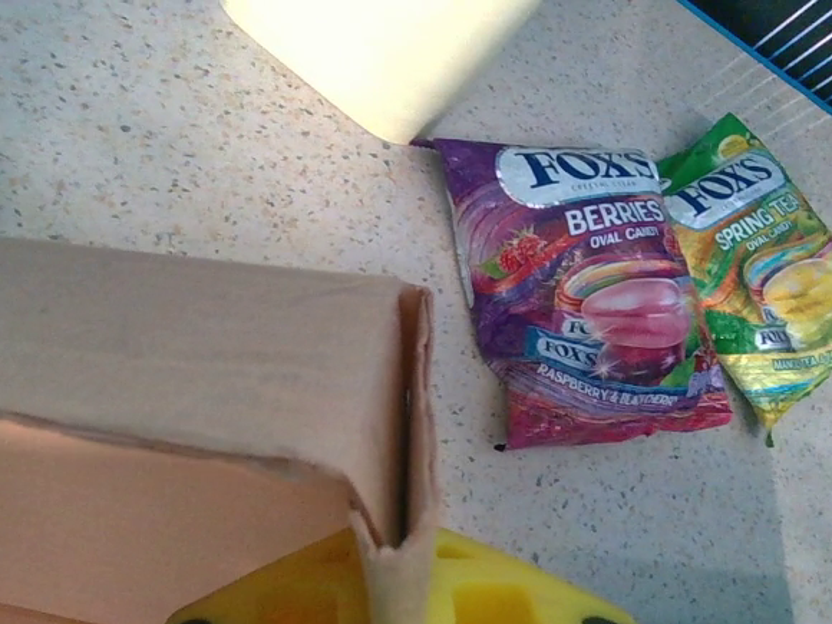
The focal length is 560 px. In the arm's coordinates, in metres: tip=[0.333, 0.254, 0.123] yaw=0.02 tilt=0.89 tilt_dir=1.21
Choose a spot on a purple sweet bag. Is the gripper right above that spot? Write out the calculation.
Purple sweet bag: at (593, 307)
Where the gripper would land: (259, 557)
Error right in the image ≈ 0.130 m
Error up in the image ≈ 0.099 m
Image right, in the arm's axes = (cos(yaw), sin(yaw)) = (cos(0.02), sin(0.02)) = (1.000, 0.020)
Image up, in the arm's axes = (-sin(yaw), cos(yaw)) = (-0.020, 1.000)
Move = error right · image right + error up · image up = 0.130 · (1.000, 0.020) + 0.099 · (-0.020, 1.000) = (0.128, 0.102) m
Goal = tip + move = (0.333, 0.254) + (0.128, 0.102) = (0.461, 0.356) m
Length of the move = √(0.128² + 0.102²) = 0.164 m
Lined up (within 0.02 m)? 0.164 ≥ 0.02, so no
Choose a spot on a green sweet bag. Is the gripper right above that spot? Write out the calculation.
Green sweet bag: at (758, 258)
Where the gripper would land: (259, 557)
Error right in the image ≈ 0.260 m
Error up in the image ≈ 0.152 m
Image right, in the arm's axes = (cos(yaw), sin(yaw)) = (cos(0.02), sin(0.02)) = (1.000, 0.020)
Image up, in the arm's axes = (-sin(yaw), cos(yaw)) = (-0.020, 1.000)
Move = error right · image right + error up · image up = 0.260 · (1.000, 0.020) + 0.152 · (-0.020, 1.000) = (0.257, 0.157) m
Goal = tip + move = (0.333, 0.254) + (0.257, 0.157) = (0.590, 0.411) m
Length of the move = √(0.257² + 0.157²) = 0.301 m
Lined up (within 0.02 m)? 0.301 ≥ 0.02, so no
